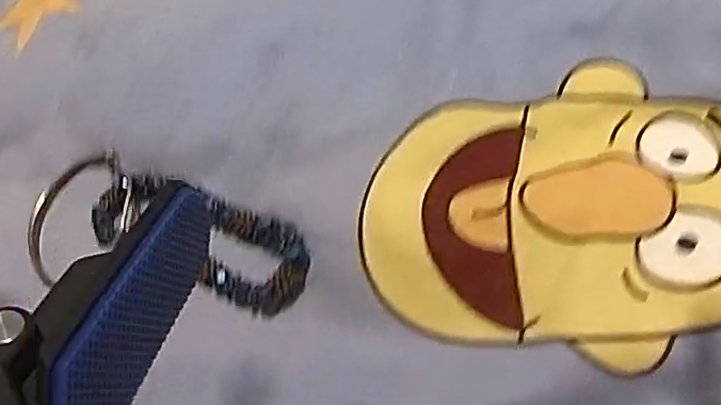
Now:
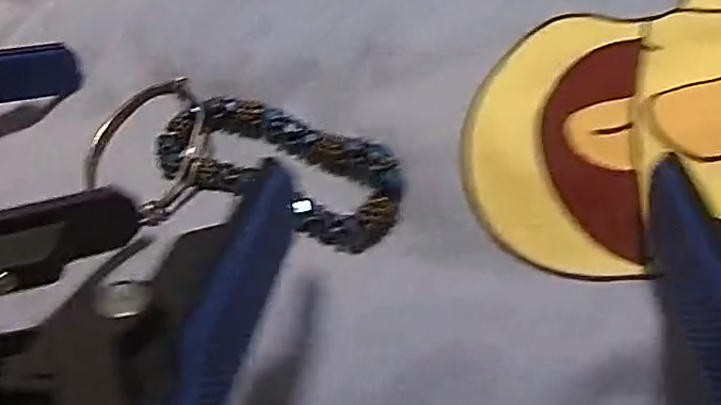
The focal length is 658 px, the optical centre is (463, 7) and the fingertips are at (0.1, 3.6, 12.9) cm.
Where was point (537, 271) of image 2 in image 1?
[424, 338]
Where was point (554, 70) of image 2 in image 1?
[439, 156]
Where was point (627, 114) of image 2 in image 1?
[506, 195]
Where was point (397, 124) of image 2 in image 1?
[302, 204]
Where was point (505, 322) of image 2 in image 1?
[398, 382]
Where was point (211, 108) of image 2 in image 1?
[139, 182]
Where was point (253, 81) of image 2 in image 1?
[176, 158]
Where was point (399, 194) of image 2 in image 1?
[306, 267]
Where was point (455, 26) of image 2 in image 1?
[354, 112]
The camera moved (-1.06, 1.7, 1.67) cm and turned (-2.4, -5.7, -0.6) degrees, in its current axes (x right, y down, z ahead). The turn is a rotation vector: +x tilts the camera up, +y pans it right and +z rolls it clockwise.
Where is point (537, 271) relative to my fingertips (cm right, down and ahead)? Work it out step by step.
Match in image 1: (424, 338)
Lens distortion: too large to triangulate
Depth ≈ 12.4 cm
Right of the camera ≈ 1.5 cm
Down from the camera ≈ 5.3 cm
From the fingertips = (right, down, depth) - fingertips = (1.5, 5.3, 12.4) - (0.1, 3.6, 12.9) = (1.4, 1.7, -0.5) cm
Would closing now pinch that exact spot? maybe
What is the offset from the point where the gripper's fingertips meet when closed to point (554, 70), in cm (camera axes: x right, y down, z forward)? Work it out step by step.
Match in image 1: (439, 156)
Lens distortion: small
Without the rotation = (439, 156) rotated by (2.4, 5.7, 0.6) degrees = (503, 128)
Parallax in y = 128 - 70 = 58 px
Pixels from centre = 128 - 7 = 121 px
Depth = (focal length × move down - pixels from centre × move ahead) / parallax = (658 × 1.7 - 121 × 1.67) / 58 = (1118.6 - 202.07) / 58 = 916.53 / 58 = 15.8 cm
Right of the camera = (x - centre x) × depth / focal length = (554 - 463) × 15.8 / 658 = 2.2 cm
Down from the camera = (y - centre y) × depth / focal length = (70 - 7) × 15.8 / 658 = 1.5 cm
From the fingertips = (right, down, depth) - fingertips = (2.2, 1.5, 15.8) - (0.1, 3.6, 12.9) = (2.1, -2.1, 2.9) cm
Would closing now pinch that exact spot? no
